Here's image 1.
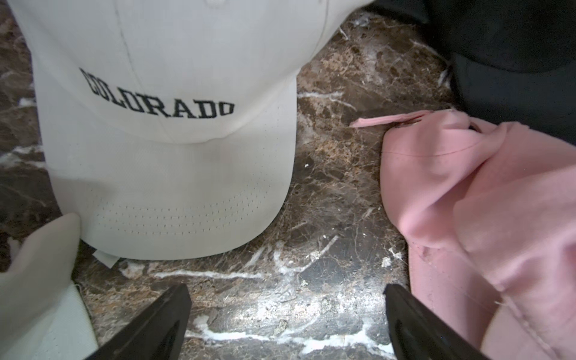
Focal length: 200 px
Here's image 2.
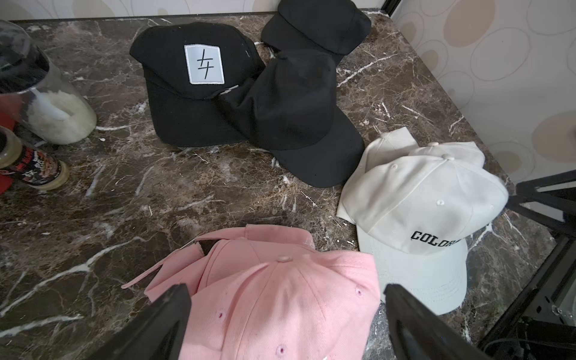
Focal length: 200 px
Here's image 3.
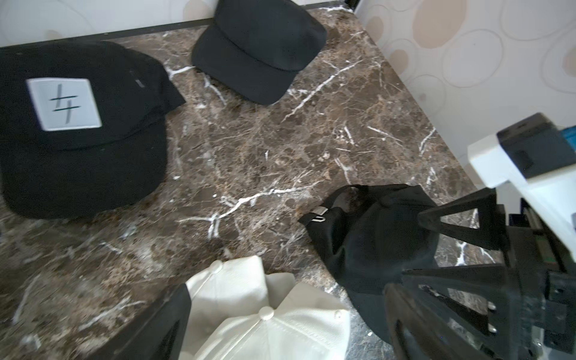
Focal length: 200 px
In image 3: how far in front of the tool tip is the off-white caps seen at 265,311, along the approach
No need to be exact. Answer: 2 inches
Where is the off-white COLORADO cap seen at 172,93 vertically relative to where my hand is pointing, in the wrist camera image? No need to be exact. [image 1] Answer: up 3 inches
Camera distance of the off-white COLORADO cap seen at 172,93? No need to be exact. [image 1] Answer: 4 inches
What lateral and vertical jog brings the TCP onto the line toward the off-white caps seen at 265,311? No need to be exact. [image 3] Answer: left 1 inch; down 4 inches
